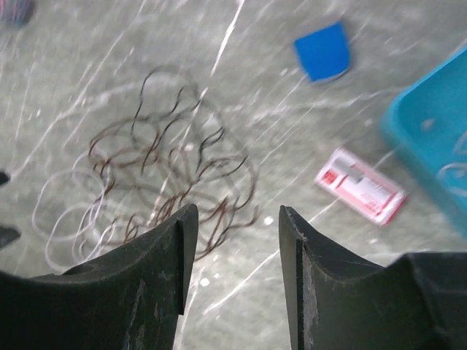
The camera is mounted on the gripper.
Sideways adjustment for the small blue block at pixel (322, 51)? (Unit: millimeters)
Right: 69 millimeters.
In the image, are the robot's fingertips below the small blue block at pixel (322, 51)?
Yes.
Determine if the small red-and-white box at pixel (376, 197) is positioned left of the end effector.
No.
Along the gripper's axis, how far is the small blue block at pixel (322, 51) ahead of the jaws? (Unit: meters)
0.180 meters.
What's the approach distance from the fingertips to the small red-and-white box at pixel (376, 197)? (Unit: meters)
0.078 meters.
